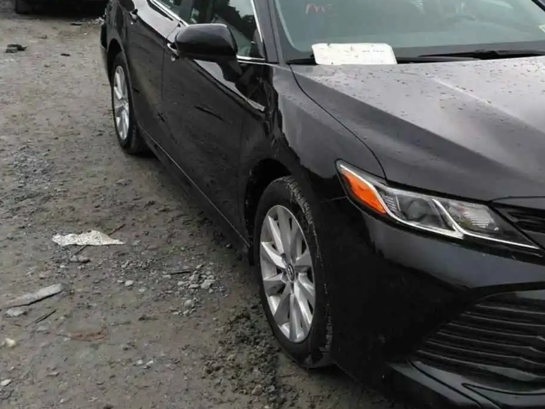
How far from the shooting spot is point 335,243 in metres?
2.64

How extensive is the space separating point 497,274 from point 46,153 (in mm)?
4127

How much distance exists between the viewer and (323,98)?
2919 millimetres

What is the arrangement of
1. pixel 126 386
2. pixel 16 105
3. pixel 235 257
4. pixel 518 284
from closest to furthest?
pixel 518 284 < pixel 126 386 < pixel 235 257 < pixel 16 105

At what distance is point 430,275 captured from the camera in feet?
7.81

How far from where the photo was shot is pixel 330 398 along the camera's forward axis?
2.97 m

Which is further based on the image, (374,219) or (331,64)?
(331,64)

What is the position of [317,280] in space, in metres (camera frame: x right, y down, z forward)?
(0.16, 0.25, 2.77)

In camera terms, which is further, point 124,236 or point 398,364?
point 124,236

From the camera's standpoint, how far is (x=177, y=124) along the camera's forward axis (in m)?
4.26

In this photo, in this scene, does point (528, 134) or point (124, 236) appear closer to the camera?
point (528, 134)

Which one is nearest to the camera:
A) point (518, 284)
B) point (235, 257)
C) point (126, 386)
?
point (518, 284)

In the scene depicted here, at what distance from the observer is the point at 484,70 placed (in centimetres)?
316

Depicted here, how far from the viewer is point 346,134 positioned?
2.69 meters

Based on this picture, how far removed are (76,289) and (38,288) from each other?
0.56ft

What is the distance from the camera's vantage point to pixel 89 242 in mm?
4341

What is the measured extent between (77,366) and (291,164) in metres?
1.16

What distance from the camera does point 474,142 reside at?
253 centimetres

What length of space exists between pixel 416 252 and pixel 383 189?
0.22 metres

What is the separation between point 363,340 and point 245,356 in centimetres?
77

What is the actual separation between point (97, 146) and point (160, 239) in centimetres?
180

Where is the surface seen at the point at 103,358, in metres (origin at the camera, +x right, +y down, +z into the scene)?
(-0.64, 0.59, 3.32)

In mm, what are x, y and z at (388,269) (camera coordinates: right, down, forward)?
(353, 198, 2464)
